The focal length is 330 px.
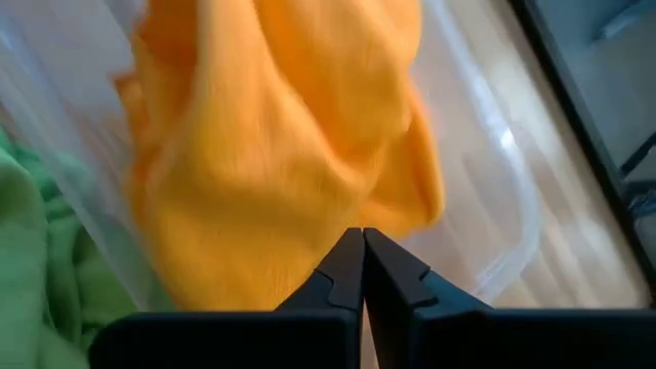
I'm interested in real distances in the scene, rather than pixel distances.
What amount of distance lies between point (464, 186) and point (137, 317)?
0.36m

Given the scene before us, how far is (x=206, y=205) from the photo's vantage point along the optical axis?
10.7cm

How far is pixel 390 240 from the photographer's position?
9.4 cm

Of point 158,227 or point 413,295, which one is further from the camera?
point 158,227

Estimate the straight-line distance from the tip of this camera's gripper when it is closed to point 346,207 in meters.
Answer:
0.03

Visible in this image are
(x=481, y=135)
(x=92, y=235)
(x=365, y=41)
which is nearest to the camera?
(x=365, y=41)

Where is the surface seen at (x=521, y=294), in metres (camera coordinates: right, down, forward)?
(0.211, 0.123, 0.373)

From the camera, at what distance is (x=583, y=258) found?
416mm

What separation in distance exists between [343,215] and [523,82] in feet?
1.24

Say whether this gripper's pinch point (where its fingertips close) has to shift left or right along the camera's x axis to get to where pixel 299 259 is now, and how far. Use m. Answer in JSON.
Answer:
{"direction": "left", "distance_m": 0.025}

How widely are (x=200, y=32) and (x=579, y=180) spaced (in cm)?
48.5

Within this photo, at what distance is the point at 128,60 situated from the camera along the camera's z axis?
25.1 cm

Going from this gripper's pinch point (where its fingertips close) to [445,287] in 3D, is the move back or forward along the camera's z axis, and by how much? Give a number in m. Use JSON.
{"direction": "back", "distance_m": 0.043}

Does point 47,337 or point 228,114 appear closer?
point 228,114

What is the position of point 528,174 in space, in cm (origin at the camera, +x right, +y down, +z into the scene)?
(23.1, -1.3, 39.5)

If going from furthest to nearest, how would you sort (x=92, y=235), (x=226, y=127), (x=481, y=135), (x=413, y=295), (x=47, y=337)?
(x=481, y=135) > (x=92, y=235) > (x=47, y=337) > (x=226, y=127) > (x=413, y=295)

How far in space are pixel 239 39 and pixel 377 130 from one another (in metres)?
0.06

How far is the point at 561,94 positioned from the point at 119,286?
0.51 meters

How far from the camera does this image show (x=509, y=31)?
40.6cm

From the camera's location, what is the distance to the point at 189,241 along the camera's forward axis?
0.11m

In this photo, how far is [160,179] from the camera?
104 millimetres

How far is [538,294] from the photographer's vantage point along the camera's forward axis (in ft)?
1.26

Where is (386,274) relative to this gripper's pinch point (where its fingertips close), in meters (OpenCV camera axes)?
(0.001, 0.001, -0.035)

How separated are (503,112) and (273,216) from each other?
36.1cm

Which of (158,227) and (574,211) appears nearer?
(158,227)

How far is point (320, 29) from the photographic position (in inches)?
5.07

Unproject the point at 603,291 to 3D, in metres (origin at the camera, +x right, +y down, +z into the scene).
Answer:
(0.345, 0.136, 0.424)
